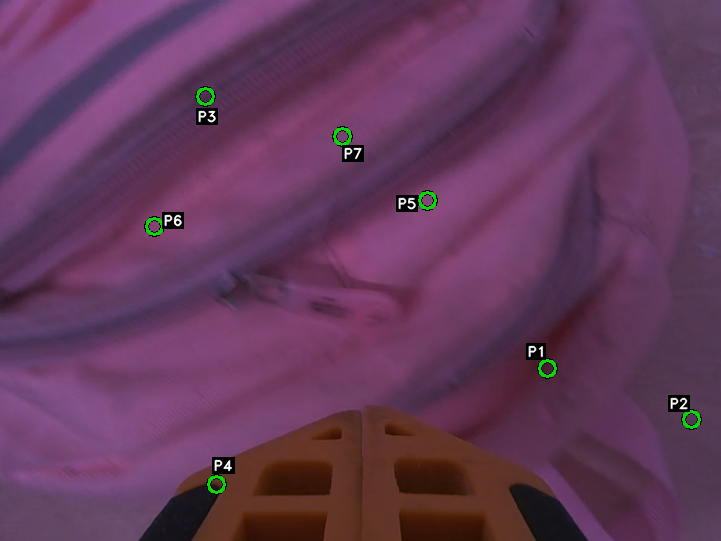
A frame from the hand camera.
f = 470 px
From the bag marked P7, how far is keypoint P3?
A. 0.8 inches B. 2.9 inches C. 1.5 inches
C. 1.5 inches

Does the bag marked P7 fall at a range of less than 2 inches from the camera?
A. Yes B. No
B. No

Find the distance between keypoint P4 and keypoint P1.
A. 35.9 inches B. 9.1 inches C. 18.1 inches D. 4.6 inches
D. 4.6 inches

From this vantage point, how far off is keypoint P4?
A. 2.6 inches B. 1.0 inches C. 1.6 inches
A. 2.6 inches

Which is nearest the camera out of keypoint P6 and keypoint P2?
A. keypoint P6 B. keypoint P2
A. keypoint P6

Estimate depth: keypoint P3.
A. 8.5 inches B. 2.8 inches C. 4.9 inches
C. 4.9 inches

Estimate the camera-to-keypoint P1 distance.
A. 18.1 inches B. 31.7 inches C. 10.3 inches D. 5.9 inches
D. 5.9 inches

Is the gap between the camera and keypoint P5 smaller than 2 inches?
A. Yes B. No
B. No

